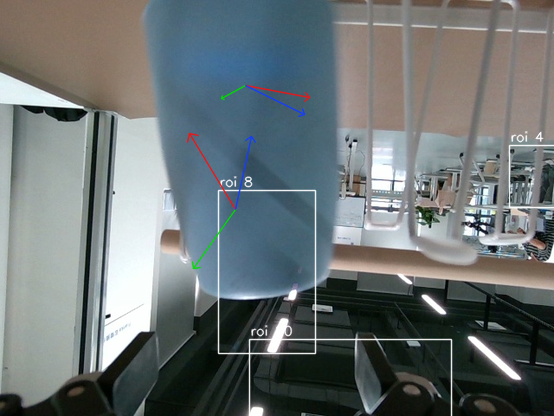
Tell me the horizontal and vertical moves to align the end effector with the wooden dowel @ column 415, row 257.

80 mm to the right, 38 mm up.

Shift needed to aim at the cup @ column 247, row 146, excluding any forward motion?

0 mm to the left, 88 mm up.

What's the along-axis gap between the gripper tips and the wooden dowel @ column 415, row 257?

Around 10 mm.

